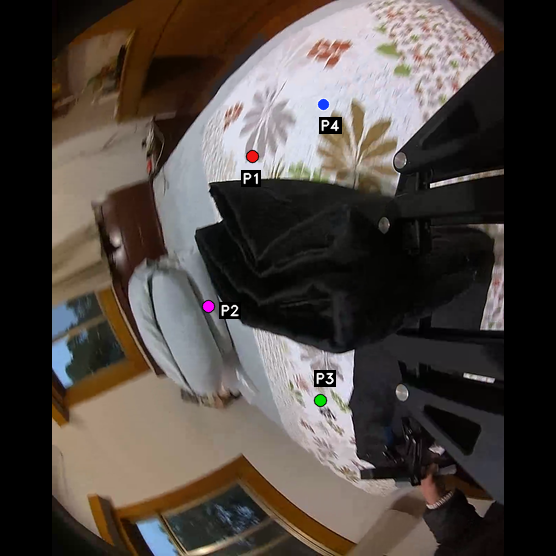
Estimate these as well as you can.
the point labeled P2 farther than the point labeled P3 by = 33.7 cm.
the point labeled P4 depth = 24.1 cm.
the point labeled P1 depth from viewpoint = 41.5 cm.
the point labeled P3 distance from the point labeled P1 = 75.6 cm.
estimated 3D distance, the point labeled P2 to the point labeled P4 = 95.0 cm.
